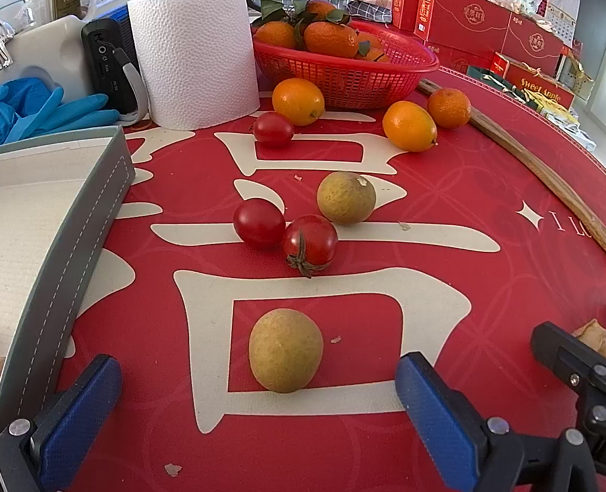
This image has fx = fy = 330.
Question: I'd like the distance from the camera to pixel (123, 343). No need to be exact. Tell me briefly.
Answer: Around 0.11 m.

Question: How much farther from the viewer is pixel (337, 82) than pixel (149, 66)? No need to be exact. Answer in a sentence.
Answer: It's 0.03 m deeper.

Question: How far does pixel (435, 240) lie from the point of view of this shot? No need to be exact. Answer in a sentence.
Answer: Pixel (435, 240) sits about 0.16 m away.

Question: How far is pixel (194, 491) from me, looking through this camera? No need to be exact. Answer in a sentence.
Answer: It's roughly 0.08 m from the lens.

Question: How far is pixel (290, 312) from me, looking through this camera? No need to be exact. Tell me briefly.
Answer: Maybe 0.10 m.

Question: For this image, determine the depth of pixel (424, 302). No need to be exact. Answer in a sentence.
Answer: It's roughly 0.14 m from the lens.

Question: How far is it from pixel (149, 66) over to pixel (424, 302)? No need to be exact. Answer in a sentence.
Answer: The distance is about 0.21 m.

